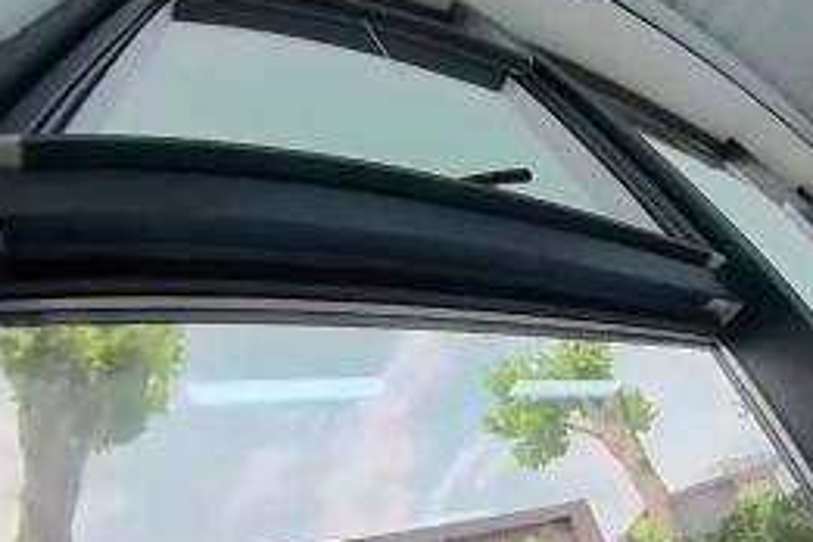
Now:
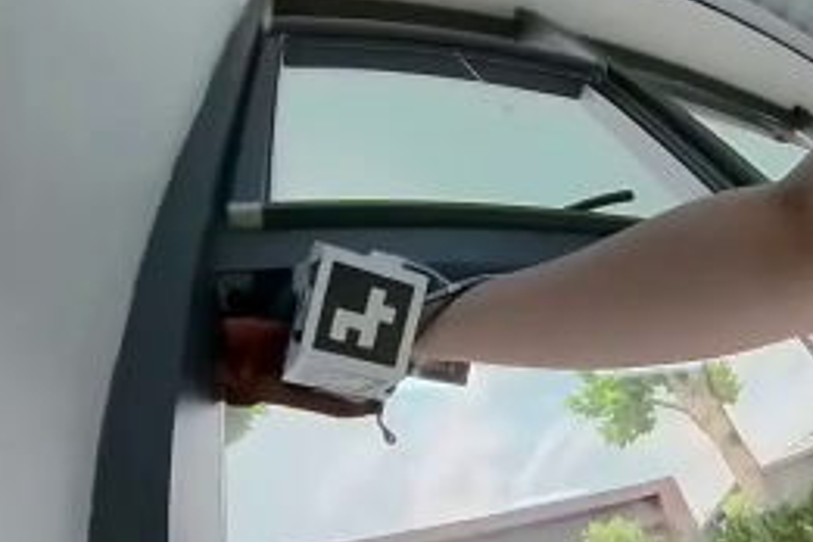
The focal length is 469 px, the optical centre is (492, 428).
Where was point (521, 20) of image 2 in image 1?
[455, 12]
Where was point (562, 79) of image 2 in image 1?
[483, 68]
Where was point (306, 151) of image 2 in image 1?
[156, 101]
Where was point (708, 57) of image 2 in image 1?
[646, 77]
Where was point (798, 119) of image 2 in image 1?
[730, 151]
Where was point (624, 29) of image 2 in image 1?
[564, 38]
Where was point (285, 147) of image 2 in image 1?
[132, 97]
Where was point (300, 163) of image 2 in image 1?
[142, 113]
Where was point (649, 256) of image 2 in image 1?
moved
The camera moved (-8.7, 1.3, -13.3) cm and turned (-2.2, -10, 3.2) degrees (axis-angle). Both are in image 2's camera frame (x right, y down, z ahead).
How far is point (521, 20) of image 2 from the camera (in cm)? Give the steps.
In image 1: (455, 12)
Lens distortion: too large to triangulate
Depth: about 140.1 cm
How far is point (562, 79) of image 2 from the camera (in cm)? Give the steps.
In image 1: (483, 68)
Lens distortion: too large to triangulate
Depth: about 104.8 cm
